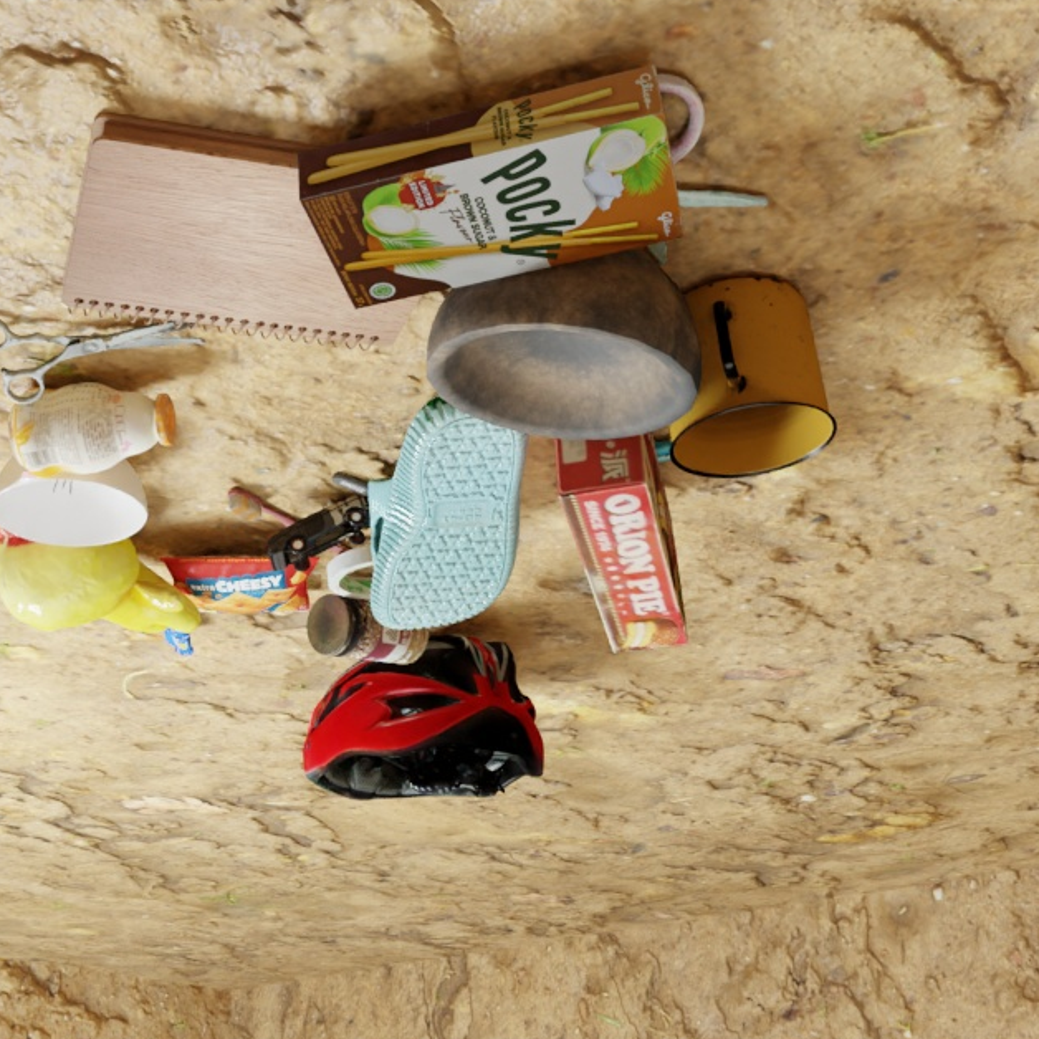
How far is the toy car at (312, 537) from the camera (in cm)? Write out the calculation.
Edge pixels: (271, 562), (367, 505)
True size ≈ 8.8 cm
Size in pixels = √((367 - 271)² + (562 - 505)²) = 112 px
Focal length ≈ 1520 px
Depth = focal length · true size / size in pixels = 1520 · 8.8 / 112 = 119.4 cm
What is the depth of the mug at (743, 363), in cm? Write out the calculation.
Edge pixels: (752, 273), (752, 476)
True size ≈ 12.7 cm
Size in pixels = 476 - 273 = 203 px
Depth = focal length · true size / size in pixels = 1520 · 12.7 / 203 = 95.1 cm
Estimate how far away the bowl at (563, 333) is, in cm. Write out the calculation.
Edge pixels: (426, 352), (701, 352)
True size ≈ 16.4 cm
Size in pixels = 701 - 426 = 275 px
Depth = focal length · true size / size in pixels = 1520 · 16.4 / 275 = 90.6 cm
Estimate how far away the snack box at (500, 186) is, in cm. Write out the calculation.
Edge pixels: (310, 223), (703, 123)
True size ≈ 21.5 cm
Size in pixels = √((703 - 310)² + (223 - 123)²) = 406 px
Depth = focal length · true size / size in pixels = 1520 · 21.5 / 406 = 80.5 cm
